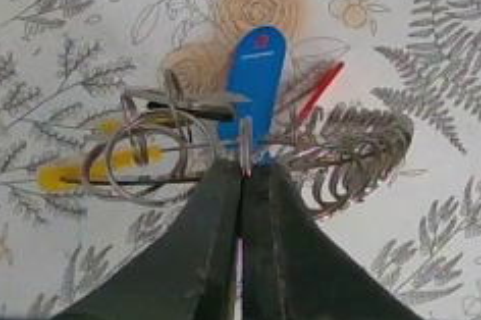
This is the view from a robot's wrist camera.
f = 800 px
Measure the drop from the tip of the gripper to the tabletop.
8.0 inches
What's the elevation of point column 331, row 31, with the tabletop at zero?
0.0 inches
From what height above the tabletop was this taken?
13.9 inches
